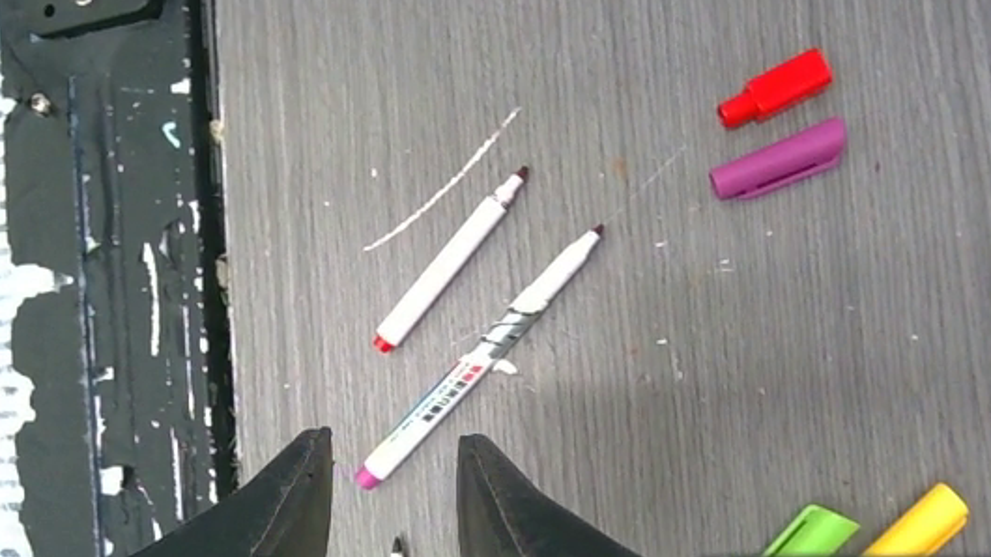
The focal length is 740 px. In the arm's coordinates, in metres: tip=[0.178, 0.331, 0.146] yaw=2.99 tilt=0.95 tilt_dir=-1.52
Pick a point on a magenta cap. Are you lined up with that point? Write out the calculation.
Magenta cap: at (810, 154)
Going straight down, the gripper lands at: (490, 423)
Offset right in the image ~ 0.109 m
Offset up in the image ~ 0.089 m
Image right, in the arm's axes = (cos(yaw), sin(yaw)) = (cos(2.99), sin(2.99)) = (-0.989, 0.151)
Image up, in the arm's axes = (-sin(yaw), cos(yaw)) = (-0.151, -0.989)
Move = offset right * image right + offset up * image up = 0.109 * (-0.989, 0.151) + 0.089 * (-0.151, -0.989) = (-0.121, -0.072) m
Goal = tip + move = (0.178, 0.331) + (-0.121, -0.072) = (0.057, 0.259) m
Distance to move = sqrt((-0.121)**2 + (-0.072)**2) = 0.141 m
Lined up (within 0.02 m)? 0.141 >= 0.02, so no
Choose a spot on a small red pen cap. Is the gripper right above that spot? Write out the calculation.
Small red pen cap: at (801, 75)
Going straight down, the gripper lands at: (490, 423)
Offset right in the image ~ 0.106 m
Offset up in the image ~ 0.115 m
Image right, in the arm's axes = (cos(yaw), sin(yaw)) = (cos(2.99), sin(2.99)) = (-0.989, 0.151)
Image up, in the arm's axes = (-sin(yaw), cos(yaw)) = (-0.151, -0.989)
Move = offset right * image right + offset up * image up = 0.106 * (-0.989, 0.151) + 0.115 * (-0.151, -0.989) = (-0.122, -0.098) m
Goal = tip + move = (0.178, 0.331) + (-0.122, -0.098) = (0.056, 0.233) m
Distance to move = sqrt((-0.122)**2 + (-0.098)**2) = 0.156 m
Lined up (within 0.02 m)? 0.156 >= 0.02, so no
